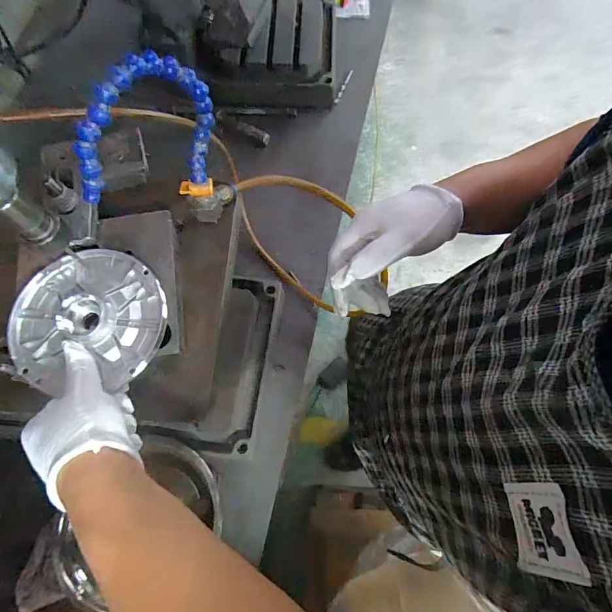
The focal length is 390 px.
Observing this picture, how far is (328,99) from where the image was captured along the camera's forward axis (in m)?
0.882

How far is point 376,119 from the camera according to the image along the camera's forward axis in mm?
1662

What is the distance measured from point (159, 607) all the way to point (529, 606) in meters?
0.203

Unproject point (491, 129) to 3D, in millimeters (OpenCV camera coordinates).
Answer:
(816, -776, 1703)

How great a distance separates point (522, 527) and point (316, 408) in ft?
3.666

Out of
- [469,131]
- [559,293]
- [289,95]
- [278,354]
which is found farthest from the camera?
[469,131]

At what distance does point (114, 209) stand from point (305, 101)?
60.0 centimetres

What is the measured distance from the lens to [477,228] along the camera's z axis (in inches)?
15.11

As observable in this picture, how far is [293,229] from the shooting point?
2.596ft

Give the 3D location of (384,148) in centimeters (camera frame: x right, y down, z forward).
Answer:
(33.4, -66.7, 164.1)

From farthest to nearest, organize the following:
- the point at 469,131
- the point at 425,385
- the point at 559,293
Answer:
the point at 469,131
the point at 425,385
the point at 559,293

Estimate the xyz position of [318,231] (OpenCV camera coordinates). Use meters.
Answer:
(0.026, -0.153, 0.796)

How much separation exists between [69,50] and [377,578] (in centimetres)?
122.4

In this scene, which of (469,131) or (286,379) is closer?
(286,379)

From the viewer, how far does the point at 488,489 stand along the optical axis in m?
0.240

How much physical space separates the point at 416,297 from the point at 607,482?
0.486 m

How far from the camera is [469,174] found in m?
0.365

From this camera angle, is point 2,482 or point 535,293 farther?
point 2,482

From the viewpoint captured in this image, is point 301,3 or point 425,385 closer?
point 425,385

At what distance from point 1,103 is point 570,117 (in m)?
2.150

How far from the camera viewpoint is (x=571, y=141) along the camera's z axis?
1.258ft

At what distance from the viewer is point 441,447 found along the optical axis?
28.9cm

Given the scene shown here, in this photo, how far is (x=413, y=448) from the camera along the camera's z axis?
1.073ft
